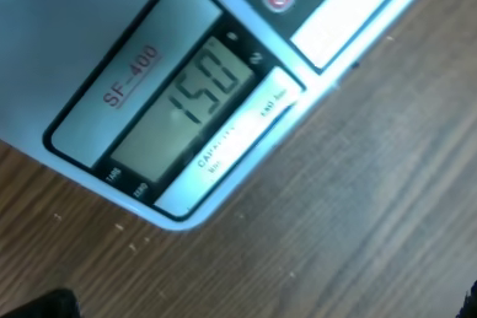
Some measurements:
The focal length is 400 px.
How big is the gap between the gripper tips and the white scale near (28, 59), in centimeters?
About 9.5 cm straight-line.
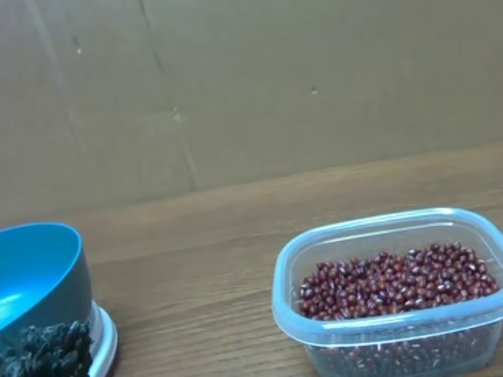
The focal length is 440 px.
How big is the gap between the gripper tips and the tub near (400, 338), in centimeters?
About 17.3 cm straight-line.
